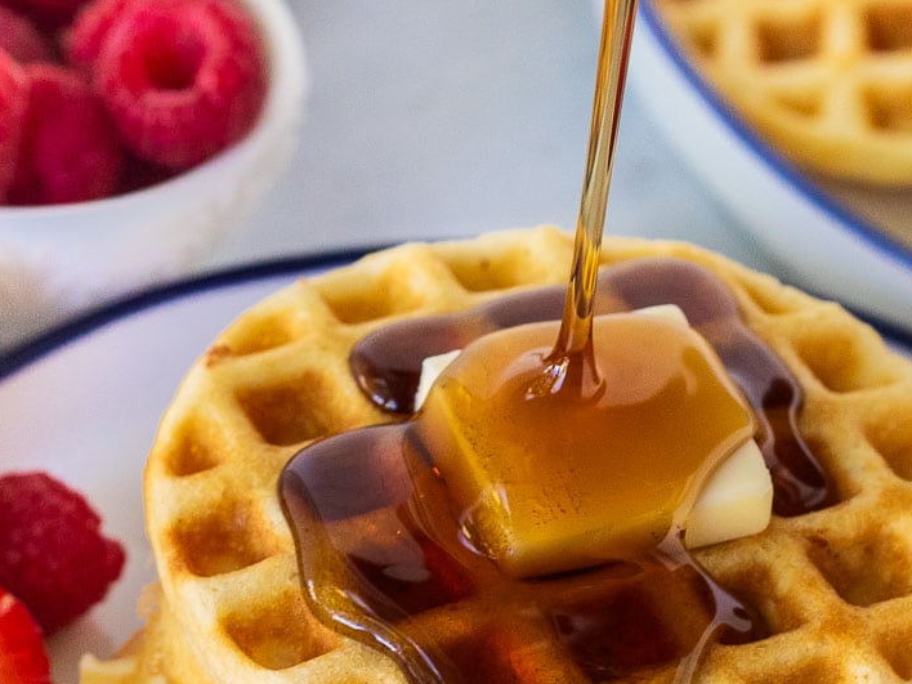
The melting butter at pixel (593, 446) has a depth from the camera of 264 millimeters.
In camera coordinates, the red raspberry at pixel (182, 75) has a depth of 367 millimeters.
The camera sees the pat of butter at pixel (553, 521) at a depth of 260 millimeters.
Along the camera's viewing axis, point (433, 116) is 426 millimeters out.
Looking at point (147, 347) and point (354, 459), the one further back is point (147, 347).
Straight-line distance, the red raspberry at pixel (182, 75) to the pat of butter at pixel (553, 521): 131 millimeters.
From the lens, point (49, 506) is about 311 millimeters away.
